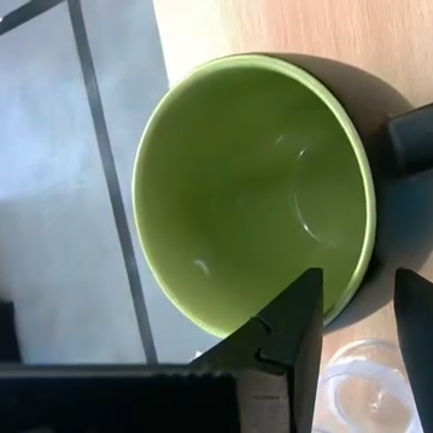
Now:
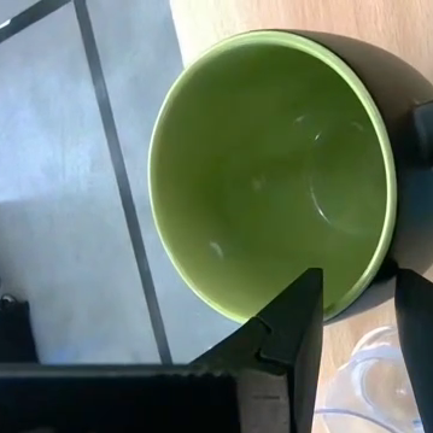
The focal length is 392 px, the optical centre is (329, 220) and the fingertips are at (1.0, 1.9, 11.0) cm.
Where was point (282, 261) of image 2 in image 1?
[266, 277]
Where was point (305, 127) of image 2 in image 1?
[286, 144]
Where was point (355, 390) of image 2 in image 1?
[329, 404]
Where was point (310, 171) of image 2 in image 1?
[294, 187]
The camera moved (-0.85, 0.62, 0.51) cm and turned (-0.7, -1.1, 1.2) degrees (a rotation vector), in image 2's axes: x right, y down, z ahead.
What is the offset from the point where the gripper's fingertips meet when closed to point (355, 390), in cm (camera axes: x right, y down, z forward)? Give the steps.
Match in image 1: (329, 404)
Lens distortion: small
Corrected for the turn = (329, 404) rotated by (0.7, 1.1, -1.2) degrees = (340, 398)
Disparity in x = 340 − 355 = -15 px
Pixels from centre = 340 − 329 = 11 px
Depth = (focal length × move right − pixels from centre × move ahead) ÷ disparity = (392 × (-0.85) − 11 × 0.51) ÷ (-15) = (-333.2 − 5.61) ÷ (-15) = -338.81 ÷ (-15) = 22.6 cm
Right of the camera = (x − centre x) × depth ÷ focal length = (355 − 329) × 22.6 ÷ 392 = 1.5 cm
Down from the camera = (y − centre y) × depth ÷ focal length = (390 − 220) × 22.6 ÷ 392 = 9.8 cm
From the fingertips = (right, down, depth) − fingertips = (1.5, 9.8, 22.6) − (1.0, 1.9, 11.0) = (0.5, 7.9, 11.6) cm
If I closed now, would that point be between the fingertips? no
